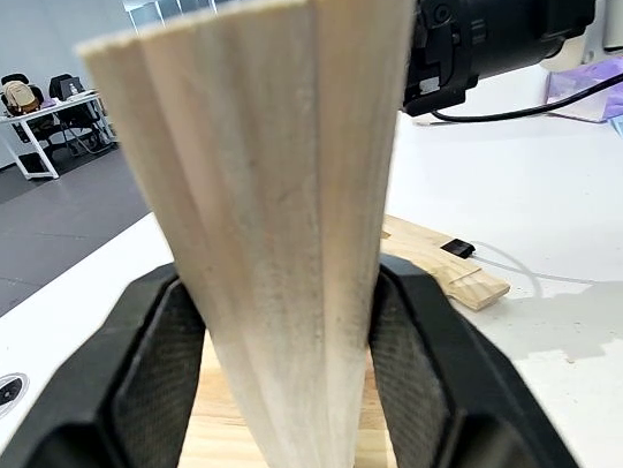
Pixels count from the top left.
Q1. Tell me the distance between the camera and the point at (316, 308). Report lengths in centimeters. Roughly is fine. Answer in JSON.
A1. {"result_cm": 7}

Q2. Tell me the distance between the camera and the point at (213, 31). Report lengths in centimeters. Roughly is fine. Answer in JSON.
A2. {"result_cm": 5}

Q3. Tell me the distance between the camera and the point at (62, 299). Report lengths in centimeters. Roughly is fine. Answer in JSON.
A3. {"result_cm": 39}

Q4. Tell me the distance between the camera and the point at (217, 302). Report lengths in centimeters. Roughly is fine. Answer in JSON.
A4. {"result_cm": 7}

